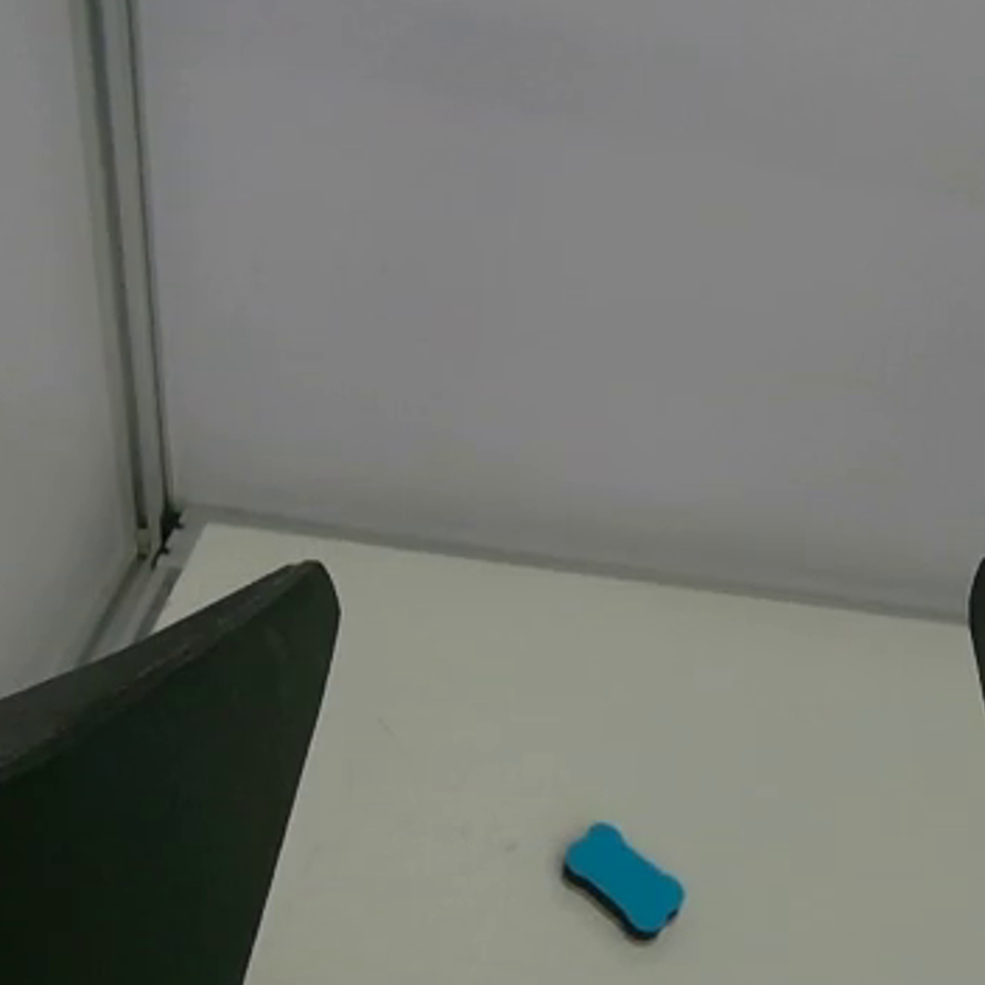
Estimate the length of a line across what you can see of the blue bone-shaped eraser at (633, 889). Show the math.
Actual span ≈ 7.2 cm
Edge pixels: (577, 841), (670, 922)
Span in pixels = √((670 - 577)² + (922 - 841)²) = 123 px
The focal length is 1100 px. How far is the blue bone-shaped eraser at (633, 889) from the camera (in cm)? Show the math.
Distance = focal length × actual span / span in pixels = 1100 × 7.2 / 123 = 64.4 cm
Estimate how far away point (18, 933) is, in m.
0.078
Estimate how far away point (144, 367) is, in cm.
79.2
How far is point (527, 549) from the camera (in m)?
0.903
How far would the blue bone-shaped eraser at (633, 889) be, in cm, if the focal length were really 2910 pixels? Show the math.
Distance = focal length × actual span / span in pixels = 2910 × 7.2 / 123 = 170.3 cm
